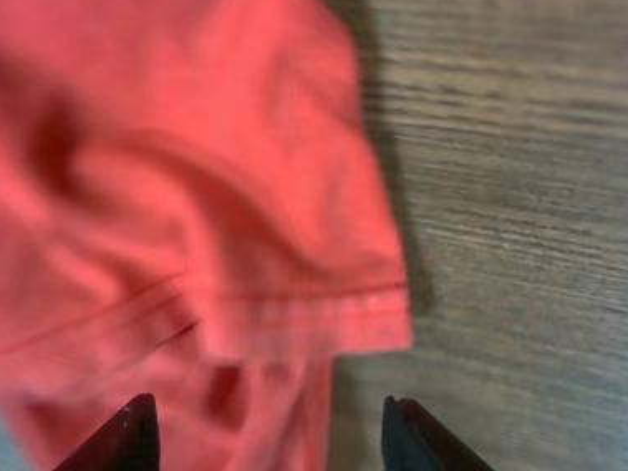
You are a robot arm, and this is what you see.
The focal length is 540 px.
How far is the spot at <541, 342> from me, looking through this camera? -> The camera is 133 millimeters from the spot at <541, 342>.
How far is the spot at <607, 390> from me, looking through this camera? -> The camera is 132 millimeters from the spot at <607, 390>.
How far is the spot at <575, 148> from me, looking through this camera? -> The camera is 121 millimeters from the spot at <575, 148>.
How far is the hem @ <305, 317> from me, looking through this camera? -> The camera is 129 millimeters from the hem @ <305, 317>.
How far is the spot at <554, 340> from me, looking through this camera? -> The camera is 132 millimeters from the spot at <554, 340>.
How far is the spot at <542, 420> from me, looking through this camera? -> The camera is 137 millimeters from the spot at <542, 420>.
